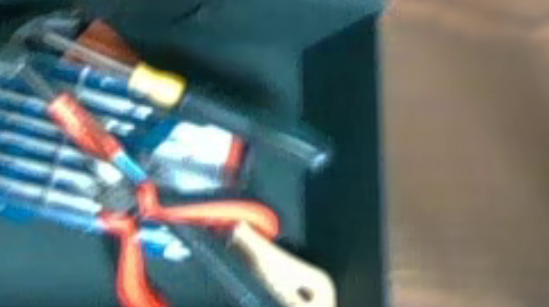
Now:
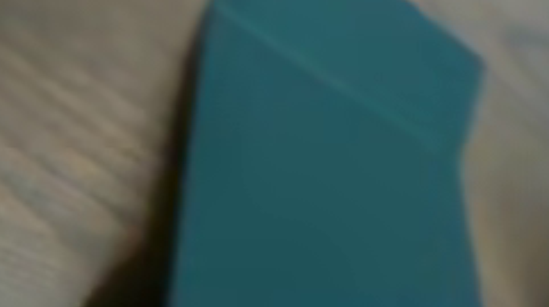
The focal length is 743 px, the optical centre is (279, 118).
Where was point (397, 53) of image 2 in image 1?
out of view
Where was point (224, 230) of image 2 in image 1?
out of view
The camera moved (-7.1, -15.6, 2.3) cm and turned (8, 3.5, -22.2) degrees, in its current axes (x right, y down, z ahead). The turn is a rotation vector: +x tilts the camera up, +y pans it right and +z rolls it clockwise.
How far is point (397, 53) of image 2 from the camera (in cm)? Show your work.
Same point in image 1: out of view, so can't triangulate
Depth: about 44.1 cm
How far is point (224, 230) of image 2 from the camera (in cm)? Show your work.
Same point in image 1: out of view, so can't triangulate
Depth: about 29.2 cm
